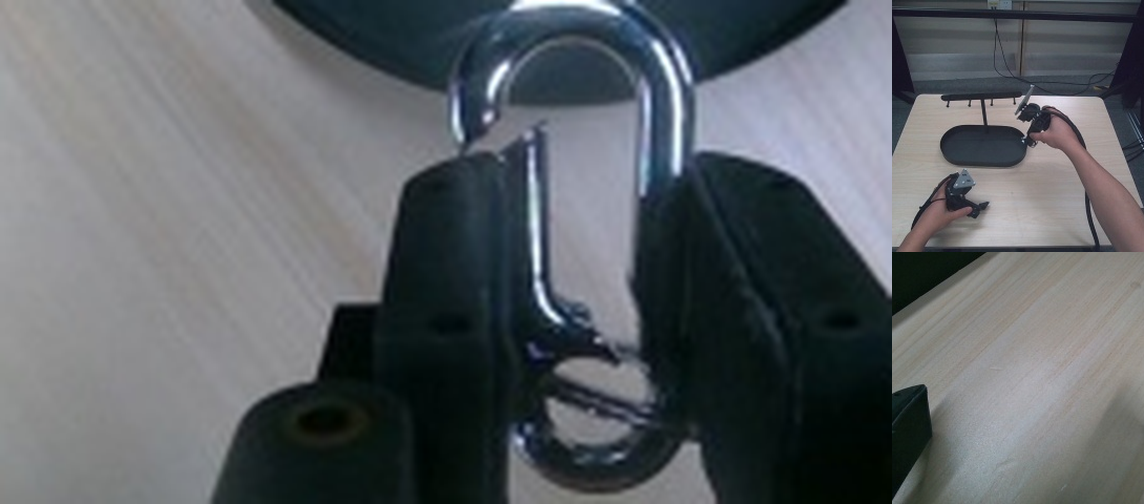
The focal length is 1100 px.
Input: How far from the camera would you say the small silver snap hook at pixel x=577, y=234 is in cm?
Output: 21.7 centimeters
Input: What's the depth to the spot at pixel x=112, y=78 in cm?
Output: 21.8 centimeters
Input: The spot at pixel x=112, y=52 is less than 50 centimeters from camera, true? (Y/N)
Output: Y
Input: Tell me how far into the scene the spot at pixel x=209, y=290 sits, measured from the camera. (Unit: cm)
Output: 22.3 centimeters
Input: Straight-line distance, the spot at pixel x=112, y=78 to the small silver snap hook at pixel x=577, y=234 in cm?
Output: 9.7 centimeters
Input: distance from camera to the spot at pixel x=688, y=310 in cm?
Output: 10.7 centimeters
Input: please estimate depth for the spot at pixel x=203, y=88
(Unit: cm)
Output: 21.7 centimeters
